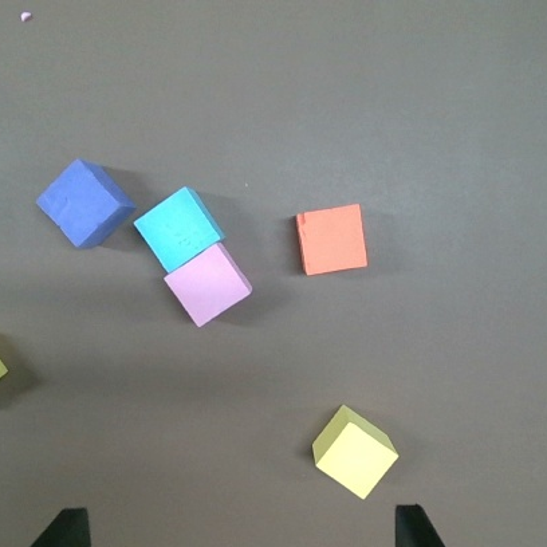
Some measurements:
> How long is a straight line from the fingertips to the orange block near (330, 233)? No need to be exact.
36cm
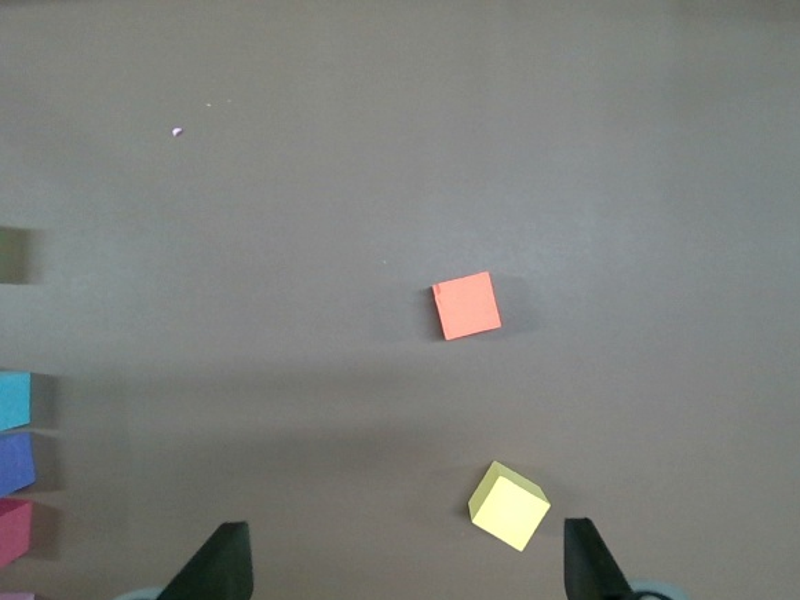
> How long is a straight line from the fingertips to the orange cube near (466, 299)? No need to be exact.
39cm
